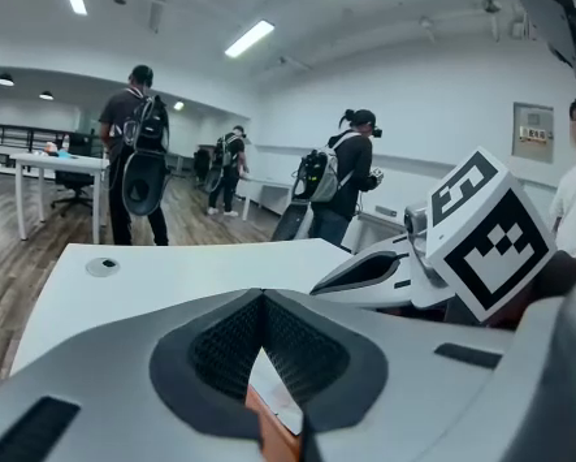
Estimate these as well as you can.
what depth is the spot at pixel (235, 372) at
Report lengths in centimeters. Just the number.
8.6
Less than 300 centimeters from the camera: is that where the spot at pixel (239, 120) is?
no
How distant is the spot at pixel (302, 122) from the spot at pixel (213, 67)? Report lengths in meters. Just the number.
2.354
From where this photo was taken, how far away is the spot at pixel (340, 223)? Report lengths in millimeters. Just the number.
1266
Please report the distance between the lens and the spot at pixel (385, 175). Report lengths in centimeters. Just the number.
238.2
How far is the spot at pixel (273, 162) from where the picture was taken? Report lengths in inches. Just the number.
156.6
